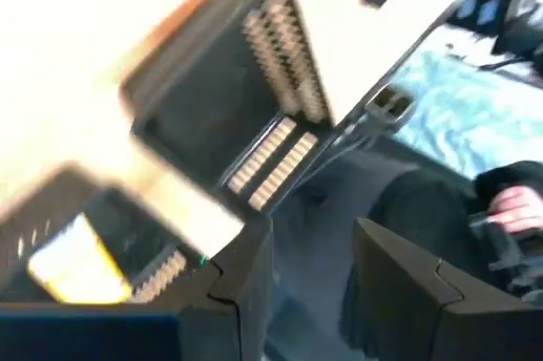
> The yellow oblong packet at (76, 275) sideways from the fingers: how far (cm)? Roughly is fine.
left 14
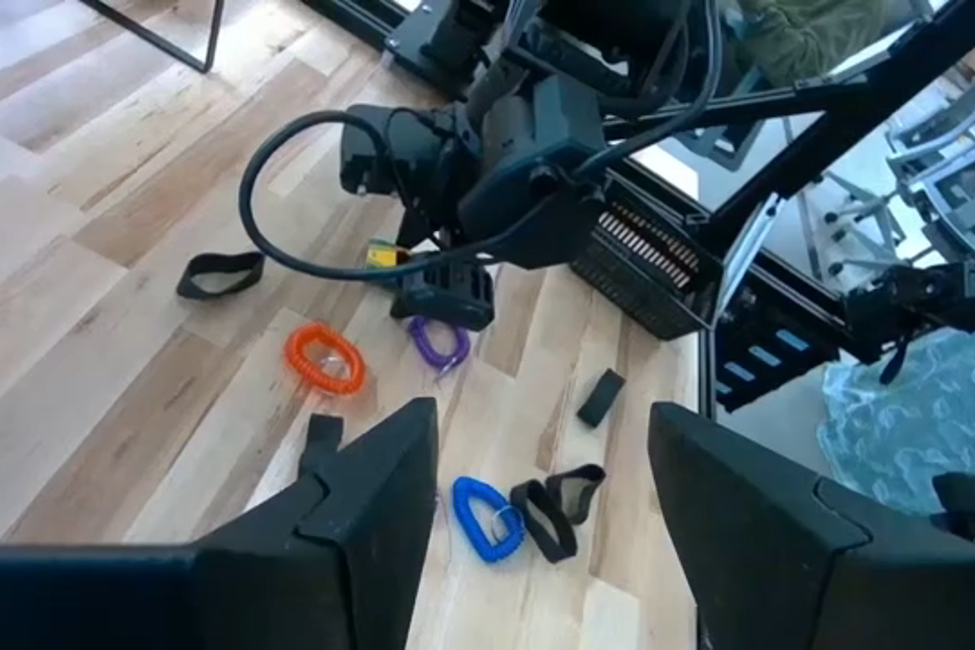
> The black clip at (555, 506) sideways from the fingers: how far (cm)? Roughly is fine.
right 3
